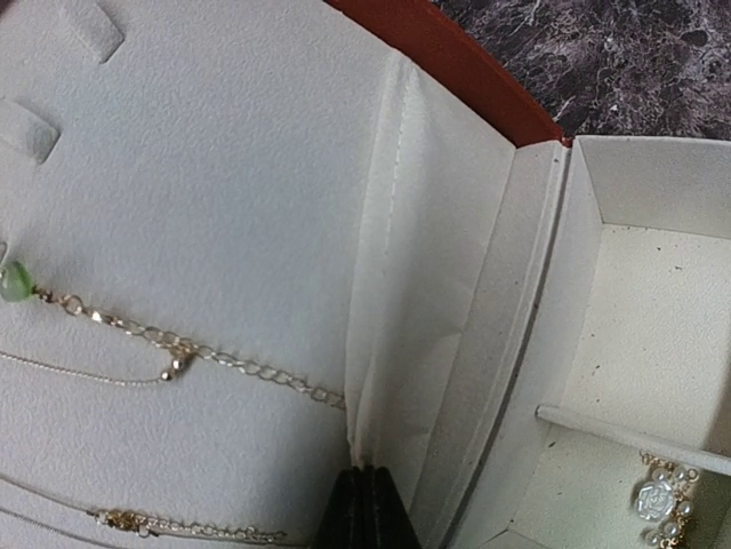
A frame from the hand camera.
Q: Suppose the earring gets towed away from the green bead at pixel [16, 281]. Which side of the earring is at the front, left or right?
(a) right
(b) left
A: a
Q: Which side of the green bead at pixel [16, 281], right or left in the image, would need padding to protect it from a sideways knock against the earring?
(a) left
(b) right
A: b
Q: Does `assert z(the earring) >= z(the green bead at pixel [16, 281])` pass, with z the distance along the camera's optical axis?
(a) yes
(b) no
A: a
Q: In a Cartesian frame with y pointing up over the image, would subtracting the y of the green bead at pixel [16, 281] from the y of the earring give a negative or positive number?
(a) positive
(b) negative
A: b
